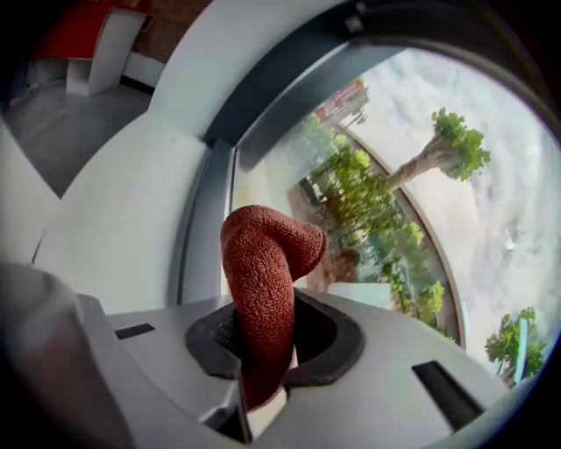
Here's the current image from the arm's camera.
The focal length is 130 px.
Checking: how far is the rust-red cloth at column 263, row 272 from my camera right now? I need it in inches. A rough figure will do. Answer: It's about 3 inches away.
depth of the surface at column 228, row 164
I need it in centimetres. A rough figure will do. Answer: Roughly 39 centimetres.
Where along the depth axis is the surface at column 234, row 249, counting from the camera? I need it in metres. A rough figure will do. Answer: Its depth is about 0.07 metres.
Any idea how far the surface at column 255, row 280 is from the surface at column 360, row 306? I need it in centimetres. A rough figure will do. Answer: It's about 6 centimetres.
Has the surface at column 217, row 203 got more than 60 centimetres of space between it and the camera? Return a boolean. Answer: False
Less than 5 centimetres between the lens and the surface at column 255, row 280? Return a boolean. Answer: False
